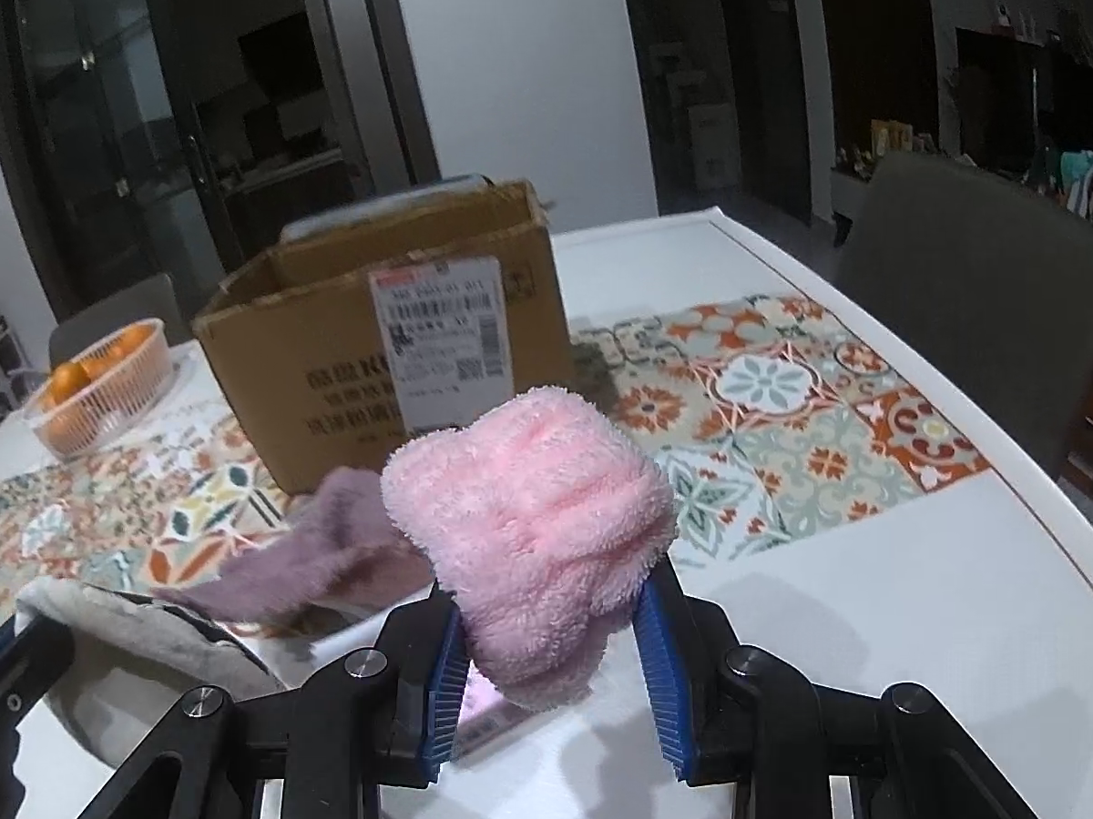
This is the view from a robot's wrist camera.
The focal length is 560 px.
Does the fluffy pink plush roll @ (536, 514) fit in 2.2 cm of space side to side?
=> no
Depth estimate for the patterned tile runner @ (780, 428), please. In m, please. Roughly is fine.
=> The patterned tile runner @ (780, 428) sits about 0.35 m away.
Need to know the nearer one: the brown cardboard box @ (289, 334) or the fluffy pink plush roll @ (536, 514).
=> It's the fluffy pink plush roll.
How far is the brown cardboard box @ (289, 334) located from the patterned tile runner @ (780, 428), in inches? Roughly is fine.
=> My estimate is 12 in.
